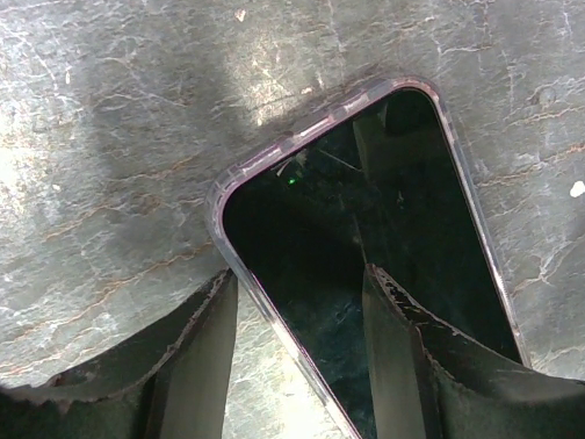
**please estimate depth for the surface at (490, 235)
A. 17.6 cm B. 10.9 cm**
A

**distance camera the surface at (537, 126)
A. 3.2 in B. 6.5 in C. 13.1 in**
B

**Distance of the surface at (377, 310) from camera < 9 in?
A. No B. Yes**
B

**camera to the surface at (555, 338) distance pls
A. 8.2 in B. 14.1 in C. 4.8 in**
A

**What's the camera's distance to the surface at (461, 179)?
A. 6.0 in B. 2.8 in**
A

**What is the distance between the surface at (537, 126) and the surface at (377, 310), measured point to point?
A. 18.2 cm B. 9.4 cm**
B

